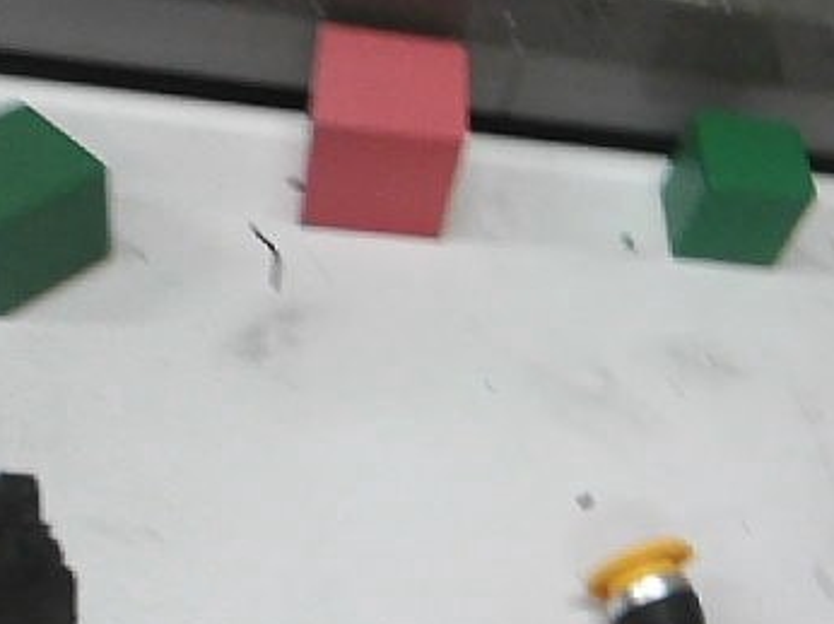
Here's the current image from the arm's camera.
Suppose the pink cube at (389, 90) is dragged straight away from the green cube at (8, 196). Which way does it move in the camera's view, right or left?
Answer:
Right.
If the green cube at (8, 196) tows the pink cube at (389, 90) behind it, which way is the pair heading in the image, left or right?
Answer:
Left.
